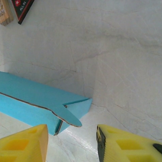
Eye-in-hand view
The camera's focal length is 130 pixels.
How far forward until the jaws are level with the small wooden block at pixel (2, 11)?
About 0.258 metres.
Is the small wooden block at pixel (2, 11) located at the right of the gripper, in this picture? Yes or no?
No
